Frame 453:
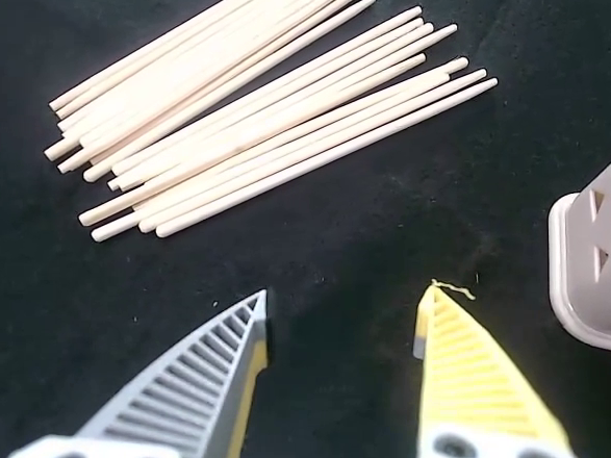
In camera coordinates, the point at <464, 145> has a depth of 9in.
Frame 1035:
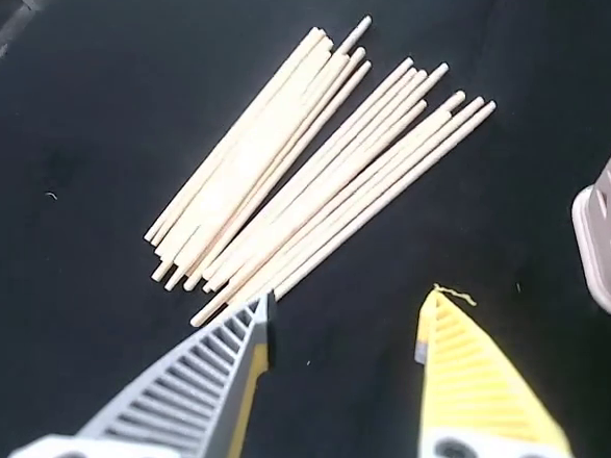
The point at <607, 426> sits 8in from the camera.
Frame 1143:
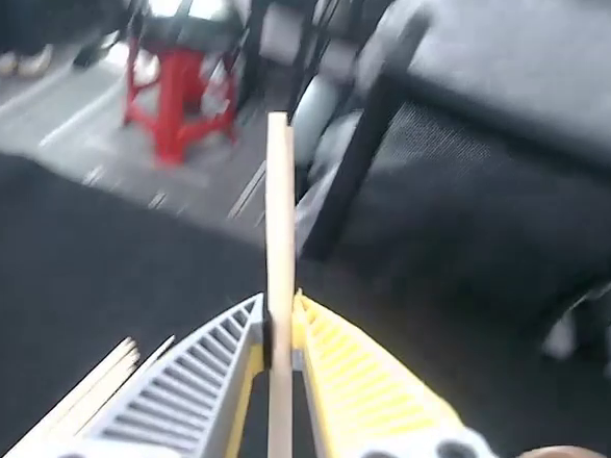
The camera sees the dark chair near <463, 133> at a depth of 18in.
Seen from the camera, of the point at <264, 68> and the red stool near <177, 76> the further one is the point at <264, 68>.
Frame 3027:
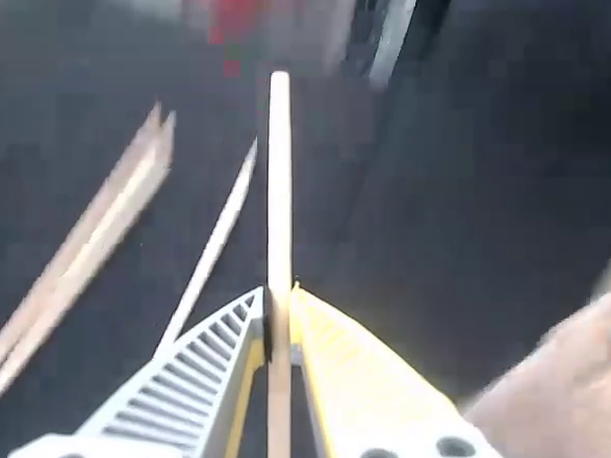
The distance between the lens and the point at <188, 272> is 14in.
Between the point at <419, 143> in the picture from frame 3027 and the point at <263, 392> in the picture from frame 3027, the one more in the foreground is the point at <263, 392> in the picture from frame 3027.
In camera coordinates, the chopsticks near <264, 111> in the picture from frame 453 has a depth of 9in.
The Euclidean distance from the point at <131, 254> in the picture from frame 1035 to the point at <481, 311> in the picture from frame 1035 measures 8in.
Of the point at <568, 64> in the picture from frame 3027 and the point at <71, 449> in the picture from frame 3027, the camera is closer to the point at <71, 449> in the picture from frame 3027.
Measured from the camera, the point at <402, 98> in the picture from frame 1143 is 17in away.
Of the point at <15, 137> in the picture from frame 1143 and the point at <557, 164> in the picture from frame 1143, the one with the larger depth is the point at <15, 137> in the picture from frame 1143.
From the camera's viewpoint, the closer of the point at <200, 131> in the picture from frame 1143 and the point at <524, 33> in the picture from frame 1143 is the point at <524, 33> in the picture from frame 1143.
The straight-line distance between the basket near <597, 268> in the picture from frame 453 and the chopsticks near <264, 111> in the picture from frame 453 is 6in.
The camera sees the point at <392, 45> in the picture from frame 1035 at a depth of 11in.
